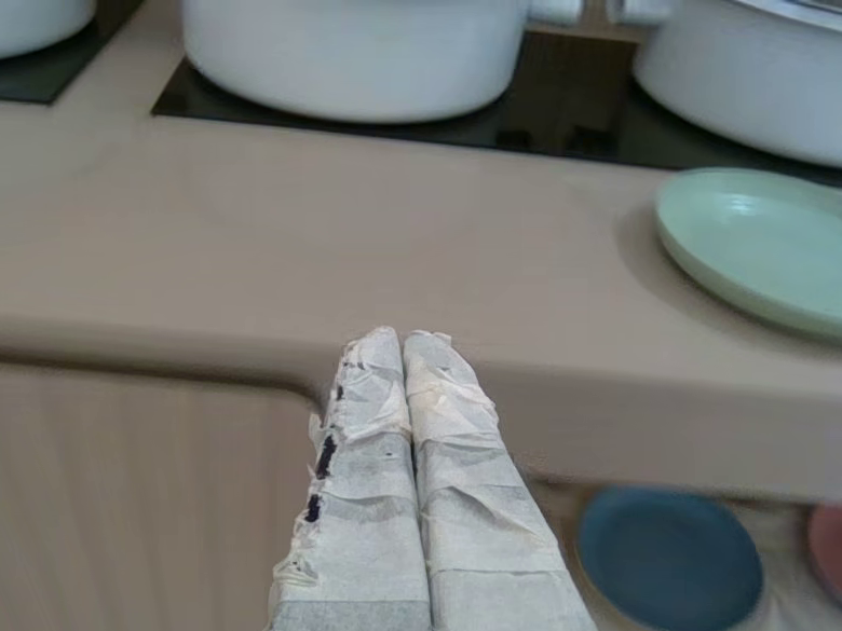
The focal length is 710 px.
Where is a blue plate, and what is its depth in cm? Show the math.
Pixel: (665, 546)
Edge pixels: (578, 546), (762, 579)
Span in the image = sqrt((762 - 578)^2 + (579 - 546)^2) = 187 px
True span: about 18.7 cm
Depth = focal length * true span / span in the image = 710 * 18.7 / 187 = 71.0 cm
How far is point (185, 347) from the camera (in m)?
0.387
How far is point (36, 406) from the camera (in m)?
0.412
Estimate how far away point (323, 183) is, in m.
0.513
